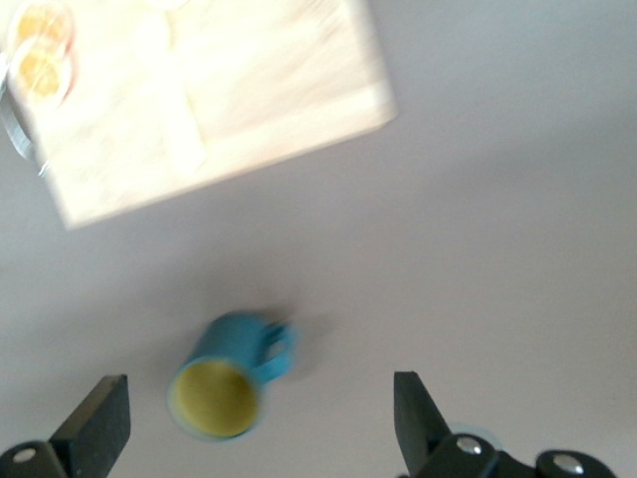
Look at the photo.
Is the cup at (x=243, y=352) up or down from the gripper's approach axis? down
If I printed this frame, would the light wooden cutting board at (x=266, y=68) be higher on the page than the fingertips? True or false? true
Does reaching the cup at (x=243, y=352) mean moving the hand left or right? left
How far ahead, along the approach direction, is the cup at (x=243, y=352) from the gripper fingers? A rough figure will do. 9 inches
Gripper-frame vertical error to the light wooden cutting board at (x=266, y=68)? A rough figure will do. up: 6 inches
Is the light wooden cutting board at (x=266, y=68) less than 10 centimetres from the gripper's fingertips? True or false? false
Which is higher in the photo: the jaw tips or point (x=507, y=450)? the jaw tips
